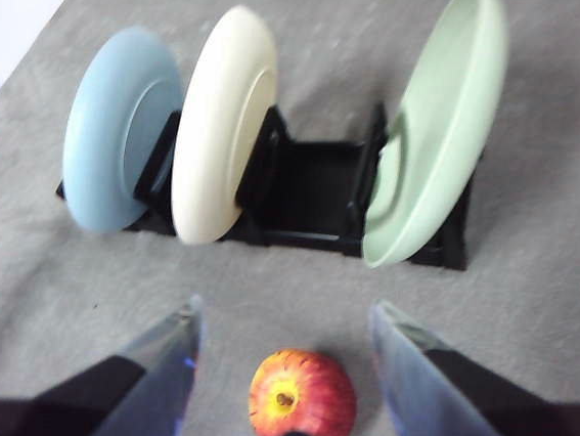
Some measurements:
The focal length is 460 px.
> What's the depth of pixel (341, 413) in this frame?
298 mm
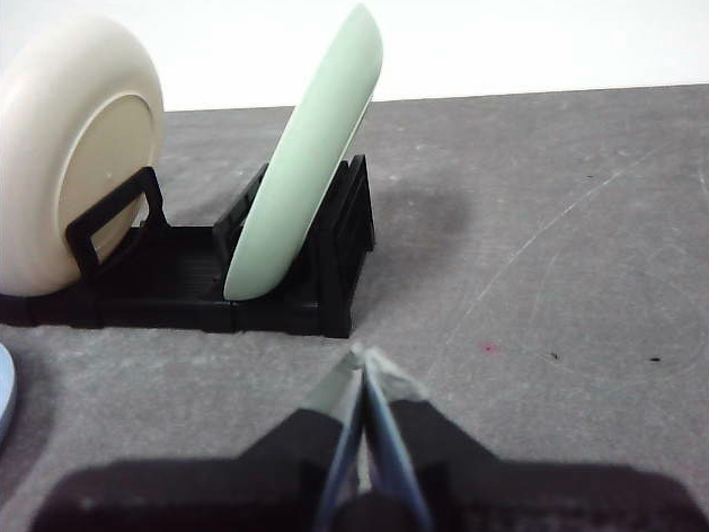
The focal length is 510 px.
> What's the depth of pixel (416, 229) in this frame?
431 mm
